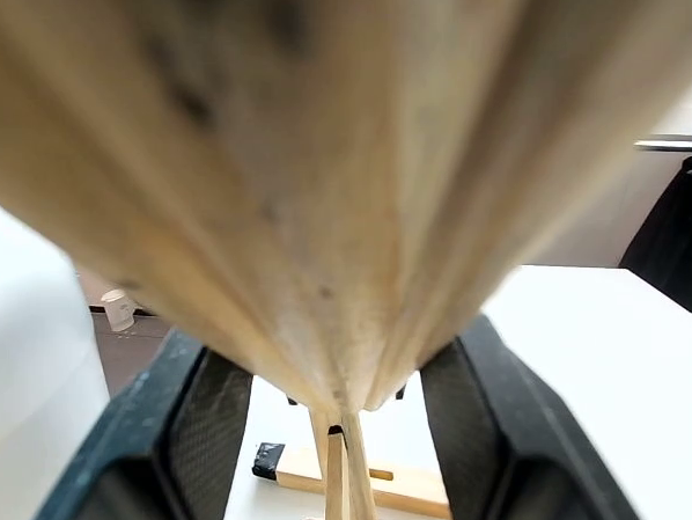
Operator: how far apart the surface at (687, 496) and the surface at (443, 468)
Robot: Close to 44.2 cm.
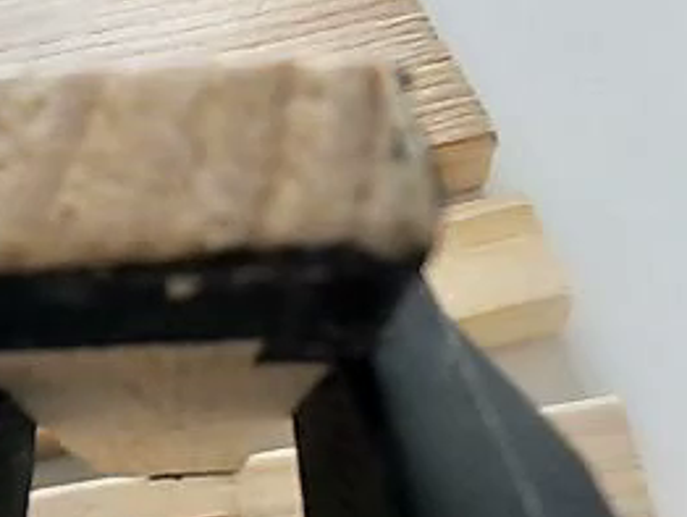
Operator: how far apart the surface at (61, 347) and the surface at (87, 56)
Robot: Close to 18.7 cm.
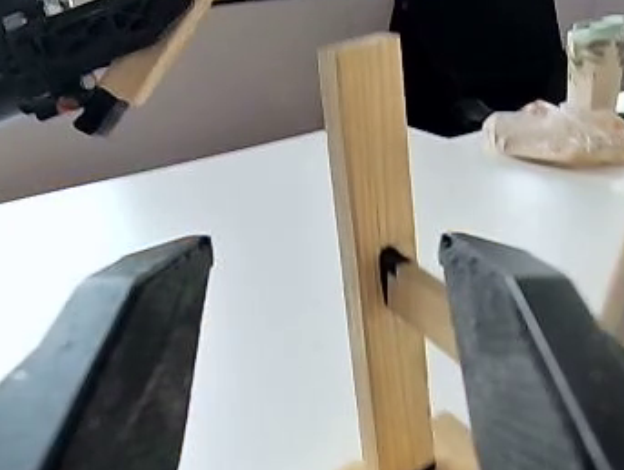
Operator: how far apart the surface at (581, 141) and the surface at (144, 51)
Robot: Close to 60.2 cm.
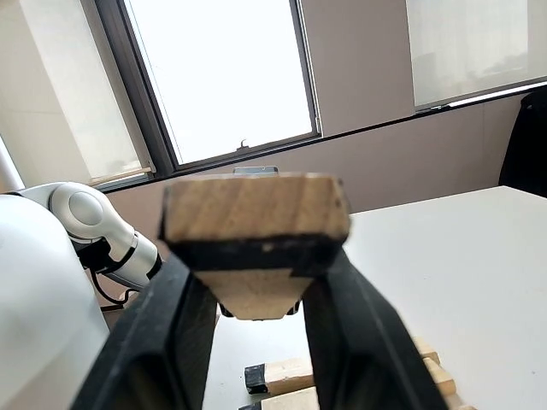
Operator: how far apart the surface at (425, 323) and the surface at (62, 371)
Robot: Close to 41.9 cm.
